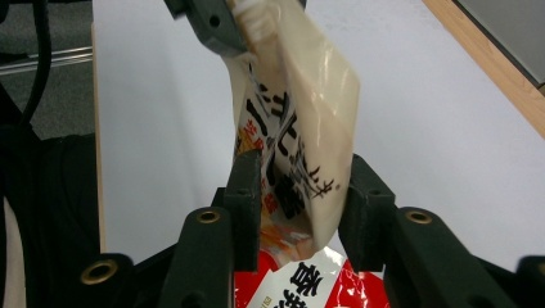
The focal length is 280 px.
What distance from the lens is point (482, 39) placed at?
45.1 cm

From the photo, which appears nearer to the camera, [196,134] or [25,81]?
[196,134]

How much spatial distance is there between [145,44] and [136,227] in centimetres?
24.3

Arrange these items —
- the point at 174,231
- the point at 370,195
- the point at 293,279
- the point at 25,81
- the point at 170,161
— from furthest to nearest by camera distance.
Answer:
the point at 25,81 → the point at 170,161 → the point at 174,231 → the point at 293,279 → the point at 370,195

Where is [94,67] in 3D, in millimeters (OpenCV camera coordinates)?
(-220, -108, 344)

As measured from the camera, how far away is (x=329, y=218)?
0.082 meters

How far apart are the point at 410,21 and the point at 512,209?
30.3cm

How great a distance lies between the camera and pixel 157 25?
15.07 inches

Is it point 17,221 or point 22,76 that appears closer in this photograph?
point 17,221

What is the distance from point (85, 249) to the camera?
325 mm

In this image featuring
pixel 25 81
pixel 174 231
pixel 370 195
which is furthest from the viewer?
pixel 25 81

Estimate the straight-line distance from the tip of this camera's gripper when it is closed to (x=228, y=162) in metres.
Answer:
0.186

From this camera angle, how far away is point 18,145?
0.358m

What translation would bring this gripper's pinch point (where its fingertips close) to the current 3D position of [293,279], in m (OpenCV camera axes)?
(0.010, 0.096, 0.120)

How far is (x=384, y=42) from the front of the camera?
0.400m

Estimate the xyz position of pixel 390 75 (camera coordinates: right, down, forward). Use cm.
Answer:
(15.8, -10.6, 37.0)

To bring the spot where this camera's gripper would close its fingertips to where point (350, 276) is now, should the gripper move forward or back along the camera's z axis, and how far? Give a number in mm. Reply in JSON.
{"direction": "forward", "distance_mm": 132}

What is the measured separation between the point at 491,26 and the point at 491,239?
1467 mm

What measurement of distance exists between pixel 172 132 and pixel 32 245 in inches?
7.89

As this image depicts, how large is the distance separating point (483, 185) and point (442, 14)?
331mm

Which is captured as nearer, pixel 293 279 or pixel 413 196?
pixel 293 279

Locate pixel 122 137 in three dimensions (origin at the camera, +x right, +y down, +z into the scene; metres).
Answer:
(-0.158, -0.018, 0.295)

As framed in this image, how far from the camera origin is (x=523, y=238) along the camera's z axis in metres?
0.274

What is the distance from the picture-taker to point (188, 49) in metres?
0.364

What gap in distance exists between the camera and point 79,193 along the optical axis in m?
0.350

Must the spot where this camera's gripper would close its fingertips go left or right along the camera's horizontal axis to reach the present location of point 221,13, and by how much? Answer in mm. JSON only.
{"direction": "left", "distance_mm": 24}

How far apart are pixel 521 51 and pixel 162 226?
160.7 centimetres
